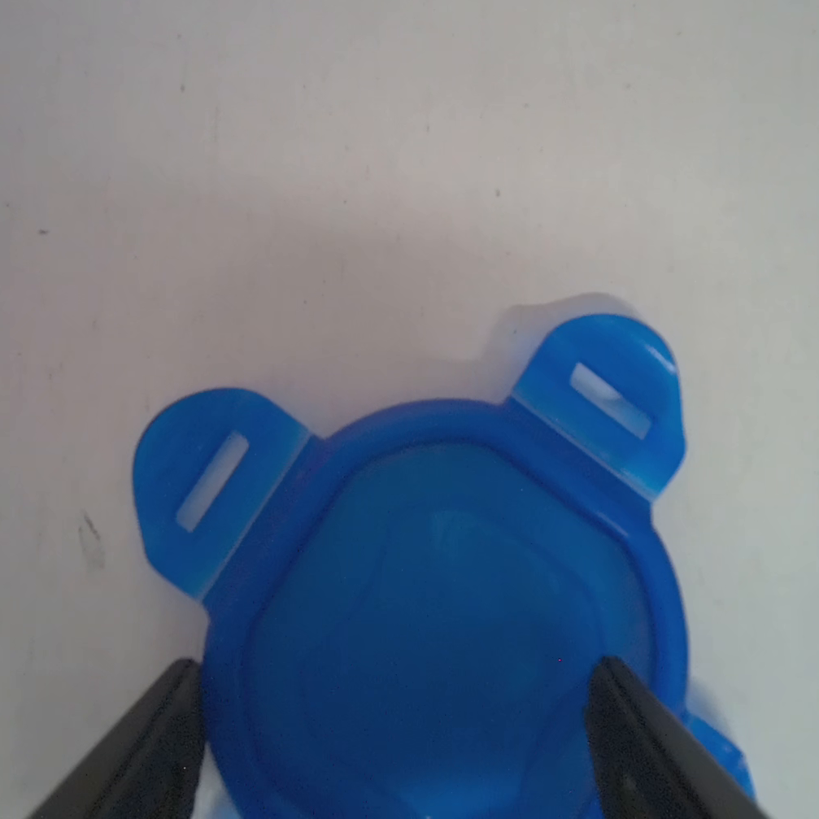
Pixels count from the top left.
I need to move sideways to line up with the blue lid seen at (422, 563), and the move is 9 mm right.
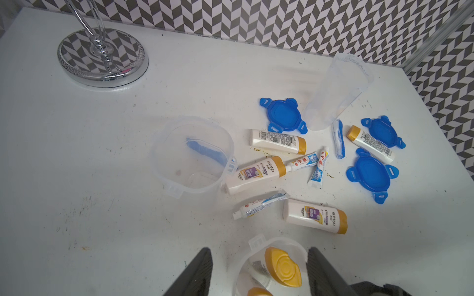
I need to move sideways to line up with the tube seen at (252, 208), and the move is 2 mm right.
